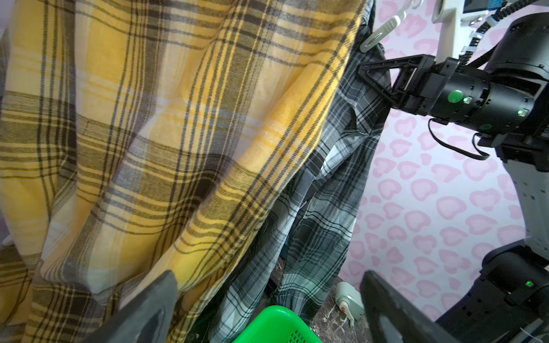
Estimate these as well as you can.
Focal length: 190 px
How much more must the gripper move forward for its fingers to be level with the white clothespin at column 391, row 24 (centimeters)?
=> 25.7 centimeters or so.
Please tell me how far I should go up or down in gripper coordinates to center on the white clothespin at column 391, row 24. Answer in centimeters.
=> Go 13.7 centimeters up.
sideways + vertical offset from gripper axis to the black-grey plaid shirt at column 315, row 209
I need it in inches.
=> Go 3.8 inches right and 6.0 inches down.
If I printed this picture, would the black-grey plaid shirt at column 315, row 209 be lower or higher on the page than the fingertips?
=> The black-grey plaid shirt at column 315, row 209 is higher in the picture.
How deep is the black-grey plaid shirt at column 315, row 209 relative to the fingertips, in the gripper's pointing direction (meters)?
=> 0.253 meters in the pointing direction.
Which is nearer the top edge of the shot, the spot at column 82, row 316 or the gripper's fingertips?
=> The gripper's fingertips are nearer the top of the shot than the spot at column 82, row 316.
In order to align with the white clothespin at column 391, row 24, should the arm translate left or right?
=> I'd say right.
